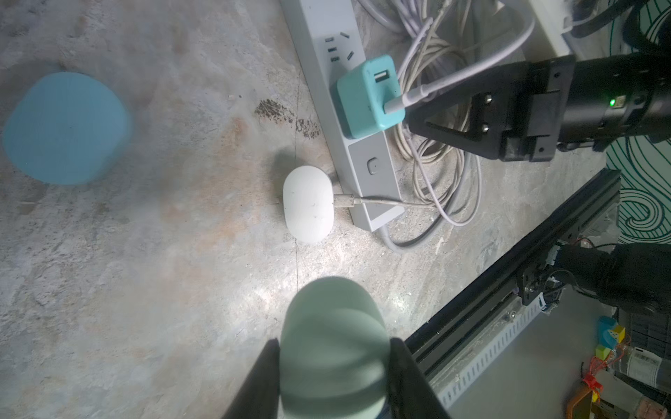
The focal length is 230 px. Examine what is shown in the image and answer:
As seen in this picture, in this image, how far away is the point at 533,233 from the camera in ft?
1.29

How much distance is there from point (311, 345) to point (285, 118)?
0.17 m

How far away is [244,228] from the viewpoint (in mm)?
198

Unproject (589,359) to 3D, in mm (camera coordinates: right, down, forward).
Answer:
(632, 333, 572)

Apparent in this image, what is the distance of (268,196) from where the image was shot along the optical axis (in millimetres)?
202

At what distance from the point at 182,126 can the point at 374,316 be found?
0.18 metres

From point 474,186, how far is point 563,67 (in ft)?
0.57

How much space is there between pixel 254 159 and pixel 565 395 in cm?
81.6

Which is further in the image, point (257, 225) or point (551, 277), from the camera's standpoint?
point (551, 277)

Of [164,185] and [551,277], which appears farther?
[551,277]

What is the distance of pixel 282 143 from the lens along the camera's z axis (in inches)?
7.95

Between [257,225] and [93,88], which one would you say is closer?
[93,88]

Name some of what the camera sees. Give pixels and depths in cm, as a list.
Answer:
- headset case [308, 203]: 18.4 cm
- teal charger [366, 98]: 15.3 cm

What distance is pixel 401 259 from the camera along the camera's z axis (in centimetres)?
27.8

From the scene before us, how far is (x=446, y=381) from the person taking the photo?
1.087 ft

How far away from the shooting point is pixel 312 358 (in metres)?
0.08

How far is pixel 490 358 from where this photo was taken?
0.37m

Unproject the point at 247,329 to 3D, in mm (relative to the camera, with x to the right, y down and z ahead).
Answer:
(-74, 97, 210)
